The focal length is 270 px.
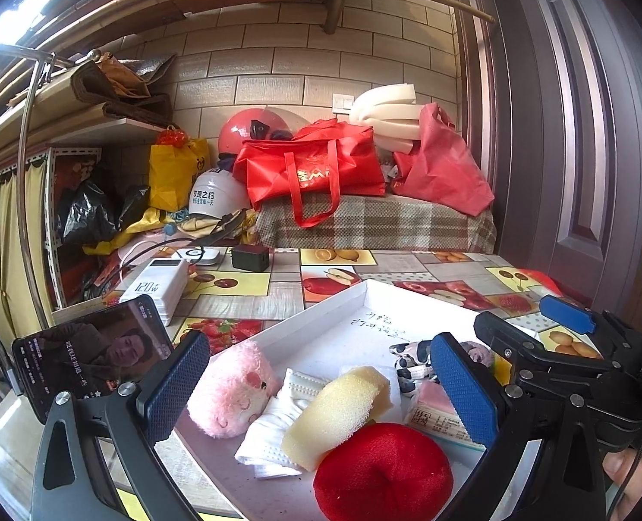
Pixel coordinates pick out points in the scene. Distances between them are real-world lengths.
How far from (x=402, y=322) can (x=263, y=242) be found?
1.613 feet

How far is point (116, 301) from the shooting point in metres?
0.304

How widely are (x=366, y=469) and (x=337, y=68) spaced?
1.168 meters

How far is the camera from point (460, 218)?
0.688 metres

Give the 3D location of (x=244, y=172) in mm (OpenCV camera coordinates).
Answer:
(-216, -252, 707)

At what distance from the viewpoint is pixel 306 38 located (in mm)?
814

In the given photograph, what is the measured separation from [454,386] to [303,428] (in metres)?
0.070

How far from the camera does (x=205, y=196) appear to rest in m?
0.753

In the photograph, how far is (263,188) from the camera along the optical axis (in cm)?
66.4

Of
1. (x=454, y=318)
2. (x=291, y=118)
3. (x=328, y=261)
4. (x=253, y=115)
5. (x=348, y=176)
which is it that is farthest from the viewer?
(x=291, y=118)

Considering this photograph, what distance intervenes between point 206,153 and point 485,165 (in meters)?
0.990

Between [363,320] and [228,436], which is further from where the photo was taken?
[363,320]

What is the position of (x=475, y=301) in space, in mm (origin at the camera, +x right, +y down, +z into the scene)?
(265, 69, 398)

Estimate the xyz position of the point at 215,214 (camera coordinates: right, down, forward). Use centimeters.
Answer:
(-32.1, -14.0, 76.1)

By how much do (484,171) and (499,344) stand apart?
89.4 cm

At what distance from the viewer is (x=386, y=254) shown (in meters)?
0.595

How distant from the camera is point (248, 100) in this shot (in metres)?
0.884

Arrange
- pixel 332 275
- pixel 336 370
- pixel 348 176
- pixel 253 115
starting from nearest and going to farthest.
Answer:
pixel 336 370, pixel 332 275, pixel 348 176, pixel 253 115

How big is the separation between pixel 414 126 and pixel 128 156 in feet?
3.538

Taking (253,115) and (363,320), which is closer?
(363,320)

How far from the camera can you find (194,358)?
0.301ft

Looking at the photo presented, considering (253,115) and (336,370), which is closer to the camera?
(336,370)

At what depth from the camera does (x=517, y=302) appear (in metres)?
0.385
